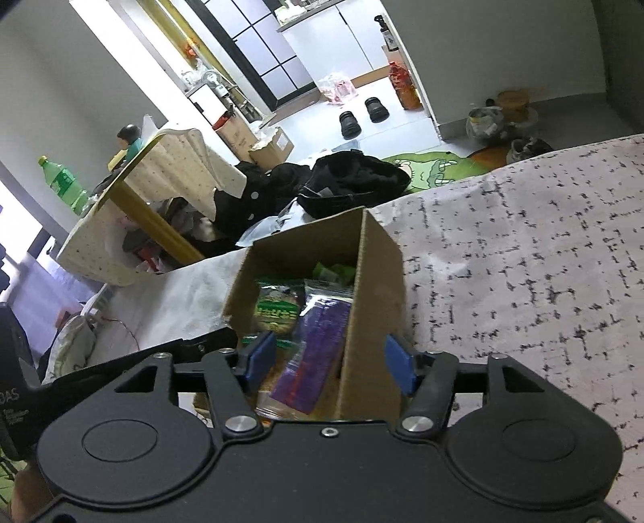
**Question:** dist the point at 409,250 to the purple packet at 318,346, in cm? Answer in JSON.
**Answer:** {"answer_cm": 16.8}

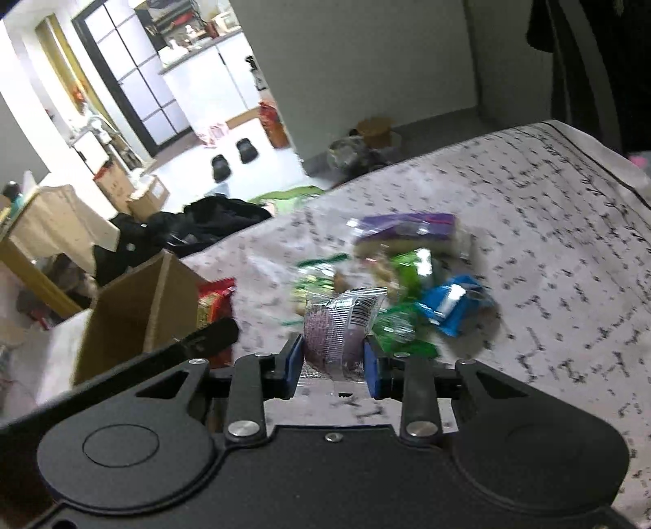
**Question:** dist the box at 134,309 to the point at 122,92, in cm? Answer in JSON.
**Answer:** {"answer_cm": 299.0}

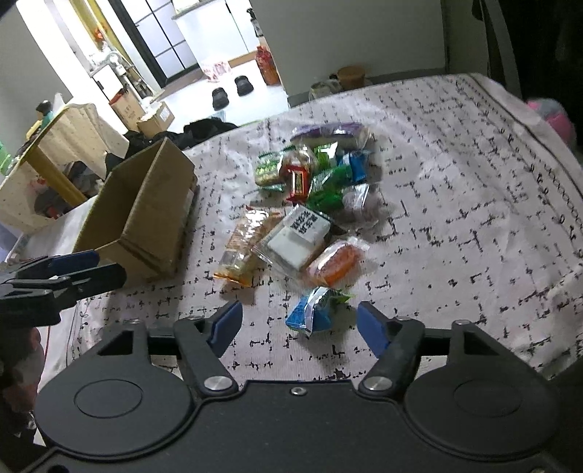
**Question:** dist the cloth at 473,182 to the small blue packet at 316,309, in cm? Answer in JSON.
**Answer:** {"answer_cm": 21.2}

